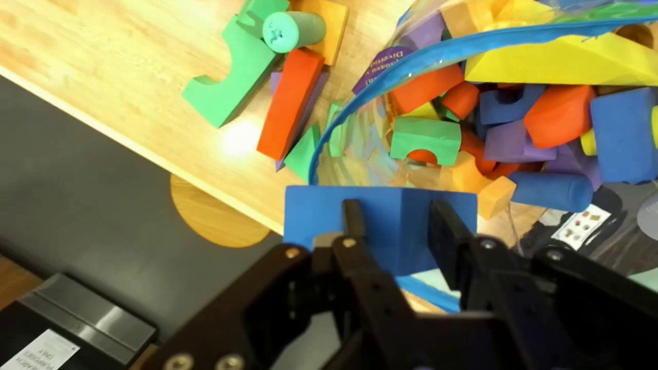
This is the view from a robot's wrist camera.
### which is deeper the spot at pixel (345,200) or the spot at pixel (342,259)
a. the spot at pixel (342,259)
b. the spot at pixel (345,200)
b. the spot at pixel (345,200)

### How far into the scene is the spot at pixel (401,299), counting from the camera?
a. 17.1 centimetres
b. 4.8 centimetres
c. 9.1 centimetres
c. 9.1 centimetres

### depth from camera for the spot at pixel (625,132)
a. 17.3 centimetres
b. 31.3 centimetres
b. 31.3 centimetres

### Guess how far the spot at pixel (393,286) is from the lens.
a. 14.3 centimetres
b. 9.5 centimetres
b. 9.5 centimetres

### distance from the spot at pixel (342,259) to the spot at pixel (160,232)?
a. 113.3 centimetres
b. 225.0 centimetres
b. 225.0 centimetres

